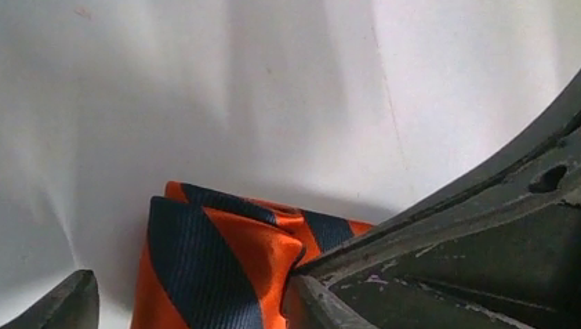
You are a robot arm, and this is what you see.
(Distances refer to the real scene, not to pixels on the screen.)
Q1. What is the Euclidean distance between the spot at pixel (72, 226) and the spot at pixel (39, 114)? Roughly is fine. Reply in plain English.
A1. Roughly 3 centimeters.

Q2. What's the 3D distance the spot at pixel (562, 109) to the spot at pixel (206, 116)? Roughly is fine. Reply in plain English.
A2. roughly 10 centimeters

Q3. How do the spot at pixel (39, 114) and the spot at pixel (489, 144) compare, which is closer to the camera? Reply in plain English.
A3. The spot at pixel (39, 114), I think.

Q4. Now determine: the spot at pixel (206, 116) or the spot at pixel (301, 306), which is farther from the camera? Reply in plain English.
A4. The spot at pixel (206, 116), by depth.

